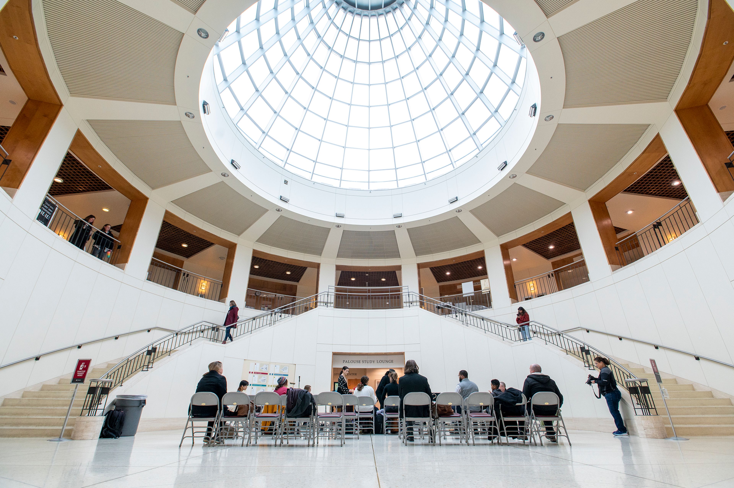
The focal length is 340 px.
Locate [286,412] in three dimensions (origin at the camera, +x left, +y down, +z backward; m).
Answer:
(1.40, 2.93, -5.88)

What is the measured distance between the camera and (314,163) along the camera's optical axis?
17.2m

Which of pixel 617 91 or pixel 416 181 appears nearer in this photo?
pixel 617 91

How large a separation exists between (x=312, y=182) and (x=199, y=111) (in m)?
7.04

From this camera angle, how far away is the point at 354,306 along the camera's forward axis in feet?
54.7

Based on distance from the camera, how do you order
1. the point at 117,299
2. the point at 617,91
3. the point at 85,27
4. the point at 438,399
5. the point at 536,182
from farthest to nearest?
1. the point at 536,182
2. the point at 117,299
3. the point at 617,91
4. the point at 85,27
5. the point at 438,399

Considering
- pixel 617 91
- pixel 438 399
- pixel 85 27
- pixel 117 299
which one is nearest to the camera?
pixel 438 399

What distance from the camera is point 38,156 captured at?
336 inches

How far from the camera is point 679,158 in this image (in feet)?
31.2

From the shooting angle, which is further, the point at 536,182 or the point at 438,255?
the point at 438,255

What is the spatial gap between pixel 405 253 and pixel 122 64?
1390 centimetres

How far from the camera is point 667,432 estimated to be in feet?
21.5

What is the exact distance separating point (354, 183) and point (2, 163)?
12.9 metres

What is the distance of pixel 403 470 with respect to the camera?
3178 millimetres

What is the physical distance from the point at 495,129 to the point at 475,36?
3.69 m

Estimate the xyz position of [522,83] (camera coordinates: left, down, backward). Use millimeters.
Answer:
(-5632, -5847, -12234)

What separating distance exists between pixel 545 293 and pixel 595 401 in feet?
30.4

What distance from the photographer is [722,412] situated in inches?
290

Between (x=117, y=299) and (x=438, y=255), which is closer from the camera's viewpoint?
(x=117, y=299)

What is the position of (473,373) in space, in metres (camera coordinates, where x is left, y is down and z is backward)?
(-3.97, 4.81, -12.50)

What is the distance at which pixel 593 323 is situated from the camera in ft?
40.1

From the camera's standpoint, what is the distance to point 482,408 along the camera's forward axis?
621cm

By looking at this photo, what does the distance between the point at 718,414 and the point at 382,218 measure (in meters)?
12.8
